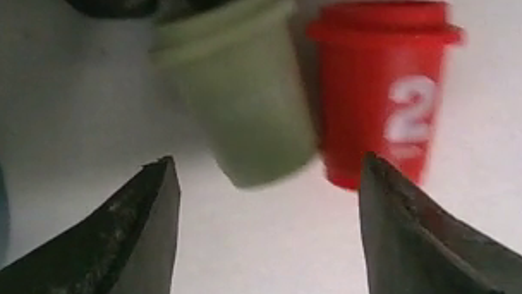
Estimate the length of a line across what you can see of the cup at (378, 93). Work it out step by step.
True size ≈ 2.6 cm
Opposite edges: (321, 100), (440, 86)
Size in pixels = sqrt((440 - 321)^2 + (100 - 86)^2) = 120 px
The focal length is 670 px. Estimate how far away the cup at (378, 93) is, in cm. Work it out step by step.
Distance from the camera = focal length * true size / size in pixels = 670 * 2.6 / 120 = 14.5 cm
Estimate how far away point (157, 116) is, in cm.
17.2
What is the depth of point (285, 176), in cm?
15.3
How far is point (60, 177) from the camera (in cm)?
17.2
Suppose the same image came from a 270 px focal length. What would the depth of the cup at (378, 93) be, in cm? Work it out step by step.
Distance from the camera = focal length * true size / size in pixels = 270 * 2.6 / 120 = 5.8 cm
